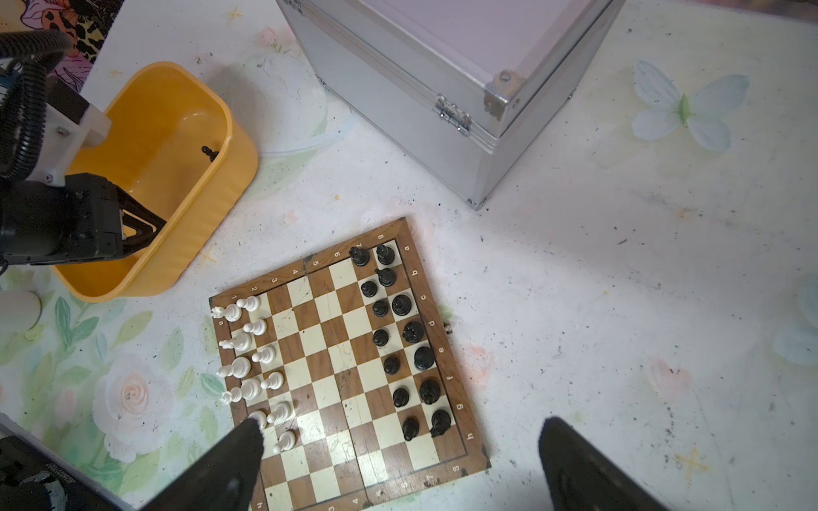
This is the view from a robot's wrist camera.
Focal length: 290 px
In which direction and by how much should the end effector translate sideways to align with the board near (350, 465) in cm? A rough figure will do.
5 centimetres left

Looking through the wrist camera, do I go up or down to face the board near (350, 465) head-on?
down

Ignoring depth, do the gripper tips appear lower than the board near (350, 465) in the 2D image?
no

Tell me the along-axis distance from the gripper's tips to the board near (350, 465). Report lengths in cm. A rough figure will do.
about 11 centimetres

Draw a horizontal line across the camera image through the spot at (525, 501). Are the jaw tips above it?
yes

